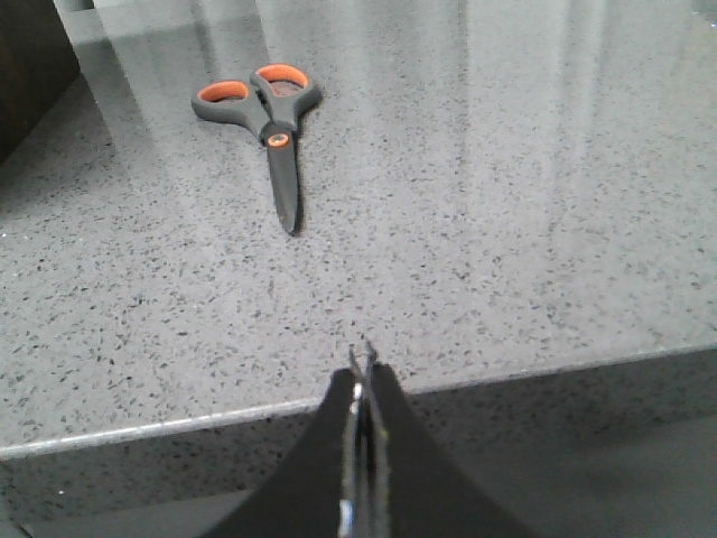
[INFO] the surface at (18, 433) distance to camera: 16.8 cm
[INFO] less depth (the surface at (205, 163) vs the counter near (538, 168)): the counter near (538, 168)
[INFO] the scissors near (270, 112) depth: 32.5 cm
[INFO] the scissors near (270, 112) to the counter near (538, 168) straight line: 15.9 cm
